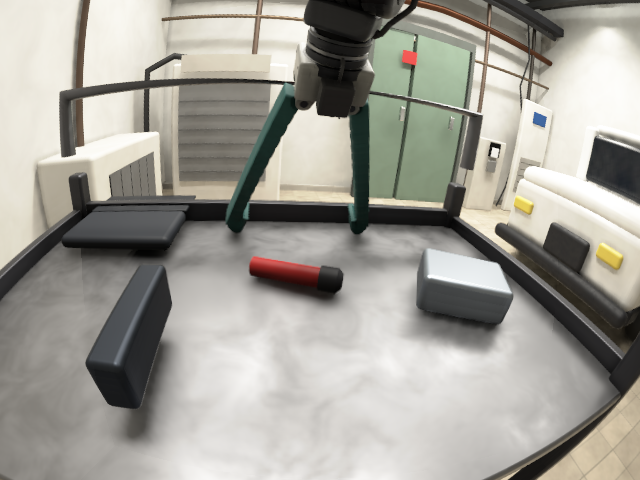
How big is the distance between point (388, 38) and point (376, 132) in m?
1.271

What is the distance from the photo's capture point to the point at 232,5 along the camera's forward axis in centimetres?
295.4

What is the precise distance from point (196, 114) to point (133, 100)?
28.91 inches

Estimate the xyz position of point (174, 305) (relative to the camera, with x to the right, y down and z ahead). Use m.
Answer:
(-0.167, 0.075, 0.315)

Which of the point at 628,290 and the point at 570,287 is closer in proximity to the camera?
the point at 628,290

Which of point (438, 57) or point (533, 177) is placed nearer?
point (533, 177)

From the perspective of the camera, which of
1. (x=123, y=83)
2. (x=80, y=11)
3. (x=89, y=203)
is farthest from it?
(x=80, y=11)

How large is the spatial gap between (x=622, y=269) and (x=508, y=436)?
2252mm

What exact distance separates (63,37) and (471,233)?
93.23 inches

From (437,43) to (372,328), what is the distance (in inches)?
167.82

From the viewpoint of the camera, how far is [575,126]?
11.089 feet

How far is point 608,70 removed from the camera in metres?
2.496

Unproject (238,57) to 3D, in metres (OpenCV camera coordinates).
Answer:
(-0.755, -1.692, 2.399)

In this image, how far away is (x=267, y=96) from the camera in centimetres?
265.1

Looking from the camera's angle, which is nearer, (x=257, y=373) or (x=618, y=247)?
(x=257, y=373)

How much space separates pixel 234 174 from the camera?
2.927 metres

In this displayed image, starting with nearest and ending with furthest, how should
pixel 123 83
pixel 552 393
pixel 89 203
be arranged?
1. pixel 552 393
2. pixel 123 83
3. pixel 89 203

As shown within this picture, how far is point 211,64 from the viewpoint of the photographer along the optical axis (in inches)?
93.67

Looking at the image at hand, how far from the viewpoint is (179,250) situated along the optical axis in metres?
0.431

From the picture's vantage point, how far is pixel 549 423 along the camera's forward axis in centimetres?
19.1

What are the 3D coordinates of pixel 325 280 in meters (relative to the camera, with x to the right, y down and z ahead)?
(0.007, 0.048, 0.357)

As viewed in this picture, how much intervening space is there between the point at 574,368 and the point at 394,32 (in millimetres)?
4060

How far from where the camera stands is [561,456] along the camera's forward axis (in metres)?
0.258
